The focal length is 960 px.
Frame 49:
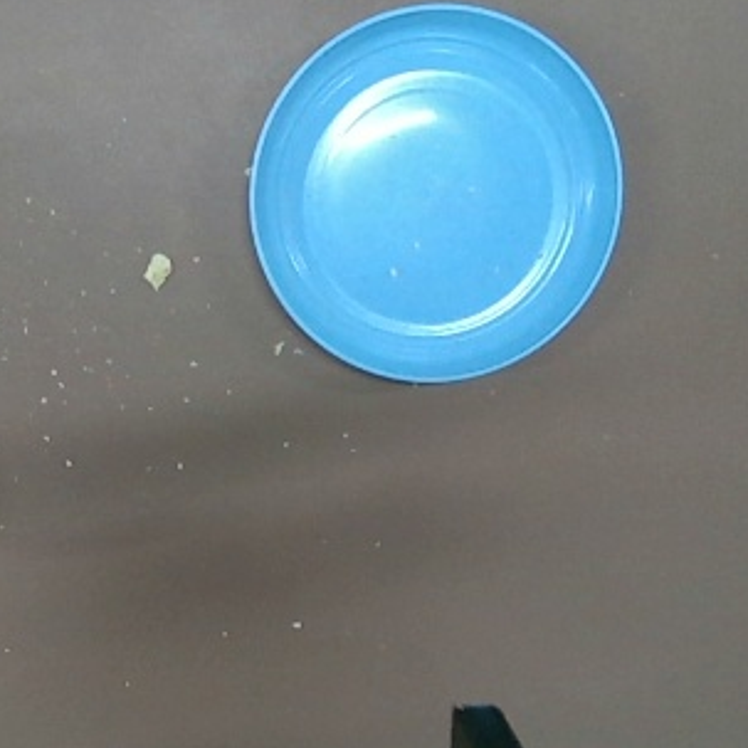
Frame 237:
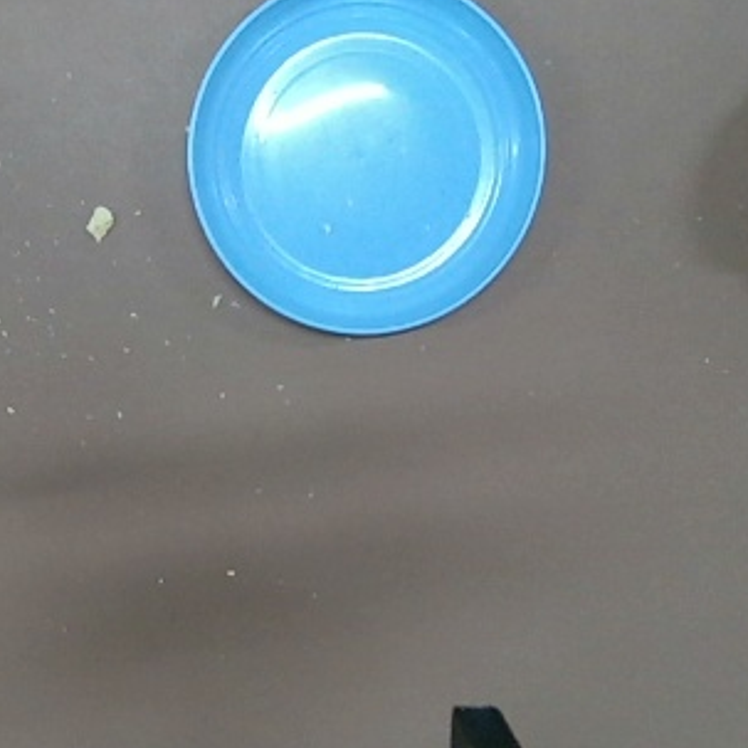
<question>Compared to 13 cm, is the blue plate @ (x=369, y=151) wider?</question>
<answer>Yes.</answer>
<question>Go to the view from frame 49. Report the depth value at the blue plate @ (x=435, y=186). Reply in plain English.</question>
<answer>The depth of the blue plate @ (x=435, y=186) is 52.0 cm.</answer>
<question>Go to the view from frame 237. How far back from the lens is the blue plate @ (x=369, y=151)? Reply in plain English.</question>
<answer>As far as I can tell, the blue plate @ (x=369, y=151) is 54.1 cm from the camera.</answer>
